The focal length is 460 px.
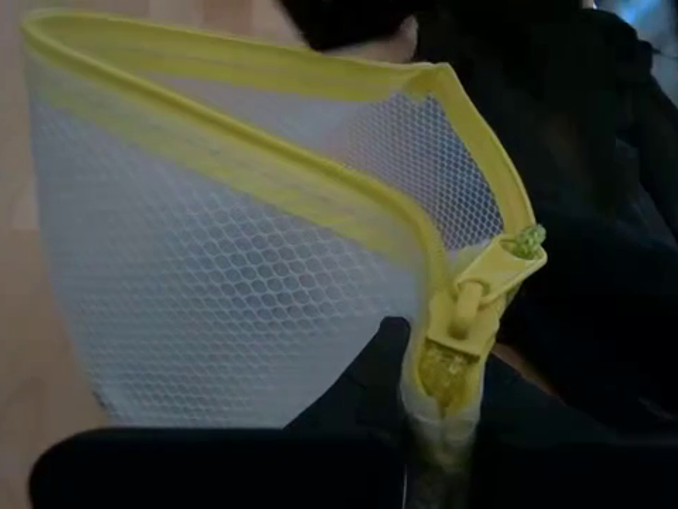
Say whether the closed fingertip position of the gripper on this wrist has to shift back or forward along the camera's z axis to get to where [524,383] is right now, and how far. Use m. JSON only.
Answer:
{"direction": "back", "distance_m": 0.040}

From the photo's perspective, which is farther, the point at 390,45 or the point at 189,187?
the point at 390,45

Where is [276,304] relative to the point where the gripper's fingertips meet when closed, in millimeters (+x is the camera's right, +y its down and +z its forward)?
(-34, -6, 16)

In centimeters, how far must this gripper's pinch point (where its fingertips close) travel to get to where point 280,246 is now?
4.1

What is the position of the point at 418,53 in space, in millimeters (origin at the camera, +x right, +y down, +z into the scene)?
(86, -215, 486)

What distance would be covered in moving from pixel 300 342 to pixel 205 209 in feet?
0.142

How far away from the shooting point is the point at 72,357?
25.8cm

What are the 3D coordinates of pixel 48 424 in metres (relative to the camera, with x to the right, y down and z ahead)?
(-0.146, 0.086, 0.239)

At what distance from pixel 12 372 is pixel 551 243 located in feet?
1.077

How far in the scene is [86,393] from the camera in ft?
0.824

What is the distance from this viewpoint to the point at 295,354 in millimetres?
127

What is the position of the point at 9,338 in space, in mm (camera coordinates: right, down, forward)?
(-175, 45, 253)

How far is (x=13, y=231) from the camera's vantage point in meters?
0.281

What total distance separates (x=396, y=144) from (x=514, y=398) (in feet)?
0.414

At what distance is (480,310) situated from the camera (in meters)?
0.075

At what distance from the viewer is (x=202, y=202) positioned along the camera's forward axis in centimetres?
12.3

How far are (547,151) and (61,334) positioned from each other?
15.34 inches

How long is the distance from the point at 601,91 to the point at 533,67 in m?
0.076

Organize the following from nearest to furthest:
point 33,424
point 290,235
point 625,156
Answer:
point 290,235, point 33,424, point 625,156

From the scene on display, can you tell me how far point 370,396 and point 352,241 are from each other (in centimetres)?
5.8

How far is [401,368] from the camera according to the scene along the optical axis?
2.97 inches

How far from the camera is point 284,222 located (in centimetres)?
12.0

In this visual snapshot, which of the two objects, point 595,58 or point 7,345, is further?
point 595,58

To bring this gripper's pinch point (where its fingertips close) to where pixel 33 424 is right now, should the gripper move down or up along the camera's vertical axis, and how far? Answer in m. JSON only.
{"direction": "down", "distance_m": 0.066}

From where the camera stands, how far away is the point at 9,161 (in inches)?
11.89

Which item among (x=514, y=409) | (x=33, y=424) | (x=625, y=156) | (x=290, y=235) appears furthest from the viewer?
(x=625, y=156)

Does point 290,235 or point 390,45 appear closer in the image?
point 290,235
